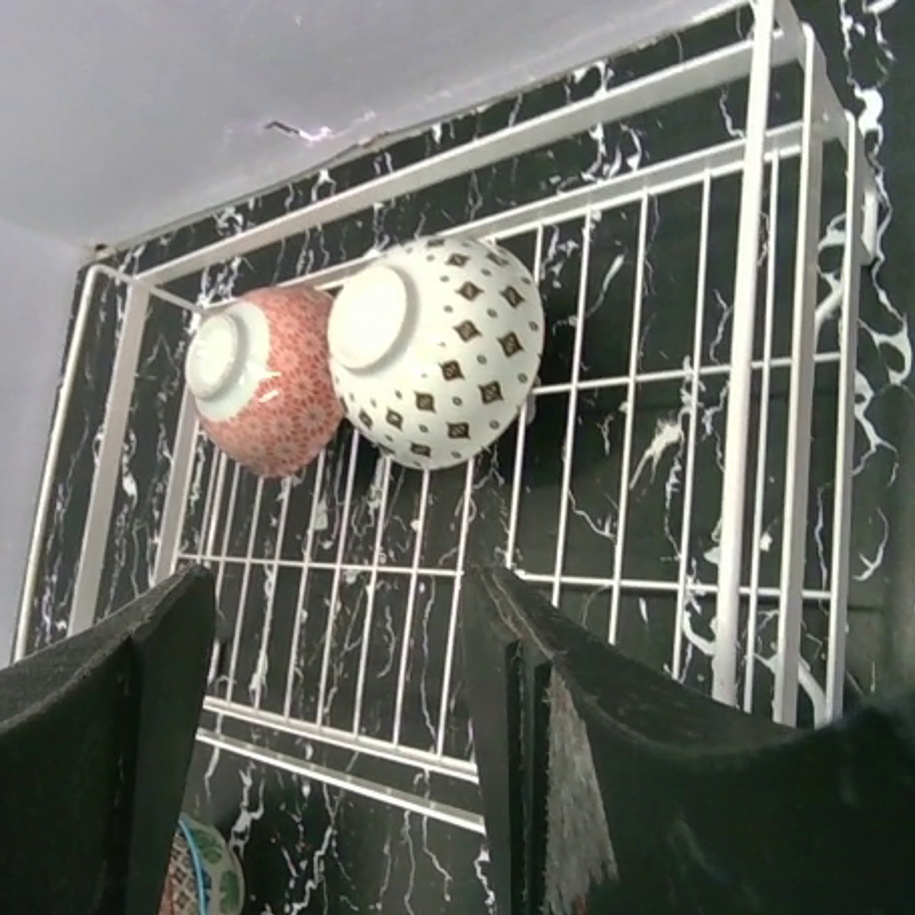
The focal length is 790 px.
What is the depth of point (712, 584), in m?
0.334
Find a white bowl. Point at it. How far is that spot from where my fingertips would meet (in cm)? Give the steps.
Where the fingertips would meet: pixel (338, 579), depth ~ 14.9 cm
White bowl: pixel (435, 330), depth ~ 34.1 cm
Ahead = object depth - fingertip depth = 34.1 - 14.9 = 19.2 cm
Right of the fingertips ~ 3.1 cm
Down from the fingertips ~ -8.5 cm
Total distance = sqrt(ahead**2 + right**2 + down**2) = sqrt(19.2**2 + 3.1**2 + (-8.5)**2) = 21.2 cm
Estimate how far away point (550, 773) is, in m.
0.091
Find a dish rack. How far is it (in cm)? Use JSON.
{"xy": [320, 704], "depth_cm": 47.3}
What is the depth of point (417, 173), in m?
0.348
